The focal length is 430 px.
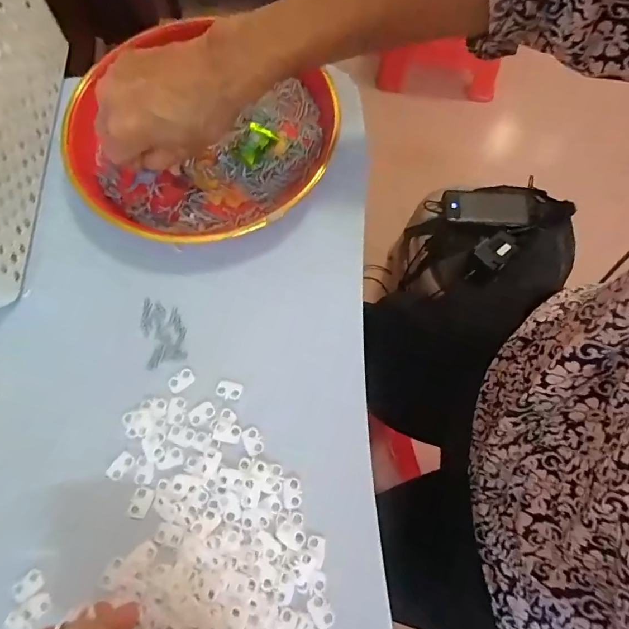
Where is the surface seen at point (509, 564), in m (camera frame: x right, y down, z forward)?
(0.165, 0.210, 0.360)

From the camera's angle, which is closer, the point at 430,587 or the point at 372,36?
the point at 372,36

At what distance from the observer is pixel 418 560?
461 mm

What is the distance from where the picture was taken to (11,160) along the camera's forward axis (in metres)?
0.334

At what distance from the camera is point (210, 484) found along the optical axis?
29.2cm

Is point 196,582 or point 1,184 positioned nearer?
point 196,582

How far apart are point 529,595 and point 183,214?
419 mm

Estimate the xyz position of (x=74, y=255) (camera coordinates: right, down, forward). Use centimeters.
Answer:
(-18.8, -4.7, 35.0)

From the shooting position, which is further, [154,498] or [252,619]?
[154,498]

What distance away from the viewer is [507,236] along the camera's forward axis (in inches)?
27.76

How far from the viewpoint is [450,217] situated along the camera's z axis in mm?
790

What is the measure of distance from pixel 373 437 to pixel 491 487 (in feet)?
0.650

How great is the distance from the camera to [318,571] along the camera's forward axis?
0.273 m

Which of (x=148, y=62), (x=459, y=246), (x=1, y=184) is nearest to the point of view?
(x=148, y=62)

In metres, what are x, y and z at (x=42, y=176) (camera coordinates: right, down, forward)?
(-0.224, -0.115, 0.366)

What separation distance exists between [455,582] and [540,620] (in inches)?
4.20

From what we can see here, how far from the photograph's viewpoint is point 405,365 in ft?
1.874

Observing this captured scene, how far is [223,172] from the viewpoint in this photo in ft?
1.183

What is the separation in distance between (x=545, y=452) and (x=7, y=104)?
1.605 feet

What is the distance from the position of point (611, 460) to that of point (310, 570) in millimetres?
192

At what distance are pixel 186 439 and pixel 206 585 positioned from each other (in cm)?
8.8

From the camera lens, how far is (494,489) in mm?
349

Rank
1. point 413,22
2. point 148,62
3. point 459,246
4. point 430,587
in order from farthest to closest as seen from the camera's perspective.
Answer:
point 459,246 → point 430,587 → point 148,62 → point 413,22
